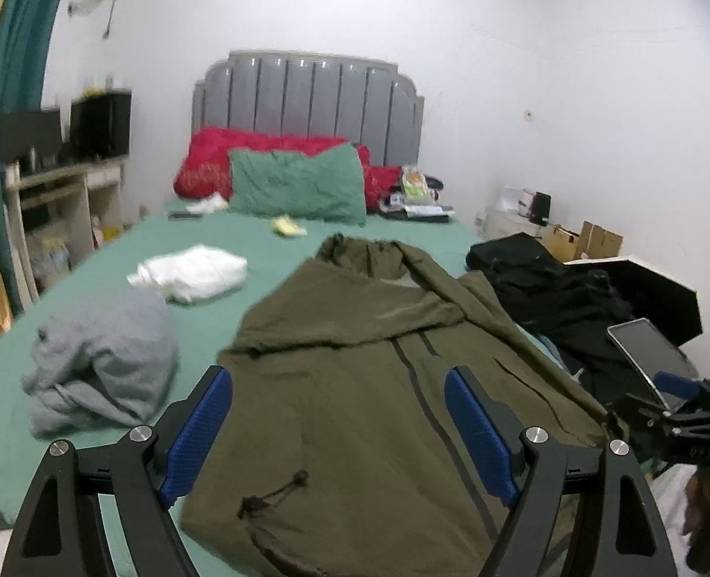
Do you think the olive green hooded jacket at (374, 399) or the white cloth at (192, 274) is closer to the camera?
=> The nearer to the camera, of the olive green hooded jacket at (374, 399) and the white cloth at (192, 274), is the olive green hooded jacket.
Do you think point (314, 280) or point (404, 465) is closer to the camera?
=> The nearer to the camera, of point (314, 280) and point (404, 465), is point (404, 465).
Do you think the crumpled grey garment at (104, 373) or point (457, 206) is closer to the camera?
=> The nearer to the camera, of the crumpled grey garment at (104, 373) and point (457, 206), is the crumpled grey garment at (104, 373).
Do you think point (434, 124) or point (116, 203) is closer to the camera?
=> The nearer to the camera, of point (434, 124) and point (116, 203), is point (116, 203).
